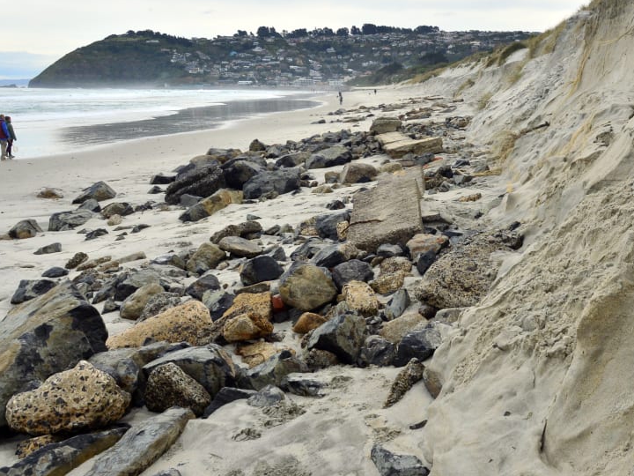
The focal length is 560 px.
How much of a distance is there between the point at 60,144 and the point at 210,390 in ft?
63.0

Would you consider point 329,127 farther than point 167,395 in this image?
Yes

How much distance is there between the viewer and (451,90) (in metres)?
37.4

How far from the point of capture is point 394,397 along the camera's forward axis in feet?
10.3

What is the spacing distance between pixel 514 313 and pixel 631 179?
1.50 metres

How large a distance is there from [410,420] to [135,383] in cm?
180

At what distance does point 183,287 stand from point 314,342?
90.6 inches

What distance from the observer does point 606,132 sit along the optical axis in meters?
5.22

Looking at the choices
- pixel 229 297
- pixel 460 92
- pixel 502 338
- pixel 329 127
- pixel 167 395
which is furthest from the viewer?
pixel 460 92

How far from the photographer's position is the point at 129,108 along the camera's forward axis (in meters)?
40.5

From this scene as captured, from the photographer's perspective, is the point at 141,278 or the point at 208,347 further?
the point at 141,278

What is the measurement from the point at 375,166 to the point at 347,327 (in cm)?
765

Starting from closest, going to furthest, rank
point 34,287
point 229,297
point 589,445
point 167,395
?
point 589,445, point 167,395, point 229,297, point 34,287

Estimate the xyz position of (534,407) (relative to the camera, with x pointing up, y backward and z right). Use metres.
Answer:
(-0.72, -2.29, 0.93)

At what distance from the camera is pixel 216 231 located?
7.93 metres

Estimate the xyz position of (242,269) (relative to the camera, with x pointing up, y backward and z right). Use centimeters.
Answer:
(-31, -566, -74)

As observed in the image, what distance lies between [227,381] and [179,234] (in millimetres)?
4741

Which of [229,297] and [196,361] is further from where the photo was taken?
[229,297]

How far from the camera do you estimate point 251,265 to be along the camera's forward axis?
18.1ft

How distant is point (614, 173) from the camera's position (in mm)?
3857

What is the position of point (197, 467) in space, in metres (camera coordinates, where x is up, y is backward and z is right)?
(-1.15, -2.83, -0.59)

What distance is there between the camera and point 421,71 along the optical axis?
7443cm

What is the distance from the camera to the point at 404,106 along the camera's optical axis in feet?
100
